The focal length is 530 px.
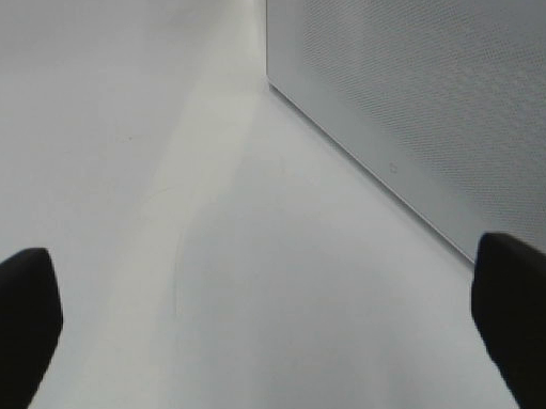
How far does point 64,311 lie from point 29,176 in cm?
14.7

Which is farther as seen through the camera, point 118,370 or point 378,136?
point 378,136

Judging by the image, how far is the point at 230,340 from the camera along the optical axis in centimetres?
38.0

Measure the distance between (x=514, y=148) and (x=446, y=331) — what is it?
13.9 centimetres

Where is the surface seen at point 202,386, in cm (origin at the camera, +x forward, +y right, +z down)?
(36.0, -4.7, 12.0)

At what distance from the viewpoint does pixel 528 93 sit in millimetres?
292

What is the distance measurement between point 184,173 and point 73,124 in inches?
5.29

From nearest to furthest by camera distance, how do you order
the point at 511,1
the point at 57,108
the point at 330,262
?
1. the point at 511,1
2. the point at 330,262
3. the point at 57,108

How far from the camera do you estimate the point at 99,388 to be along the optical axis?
360 millimetres

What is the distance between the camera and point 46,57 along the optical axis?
58.4cm

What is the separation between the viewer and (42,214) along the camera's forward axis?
0.449 m

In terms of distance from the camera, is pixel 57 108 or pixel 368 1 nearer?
pixel 368 1

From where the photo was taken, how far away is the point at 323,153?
0.487 metres

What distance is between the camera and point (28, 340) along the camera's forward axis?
109 millimetres

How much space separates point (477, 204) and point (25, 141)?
1.333 feet

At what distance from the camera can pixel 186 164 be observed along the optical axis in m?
0.482

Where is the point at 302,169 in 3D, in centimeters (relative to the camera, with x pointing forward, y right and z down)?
(47.6, 2.7, -3.2)

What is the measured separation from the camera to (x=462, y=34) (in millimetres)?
310

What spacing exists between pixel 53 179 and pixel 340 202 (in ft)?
0.838

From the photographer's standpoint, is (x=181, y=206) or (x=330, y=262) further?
(x=181, y=206)

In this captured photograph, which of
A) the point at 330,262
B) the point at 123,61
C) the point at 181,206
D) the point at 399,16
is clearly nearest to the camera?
the point at 399,16

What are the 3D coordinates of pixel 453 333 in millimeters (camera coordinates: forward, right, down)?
(380, 127, 90)

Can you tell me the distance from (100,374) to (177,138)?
0.742 ft
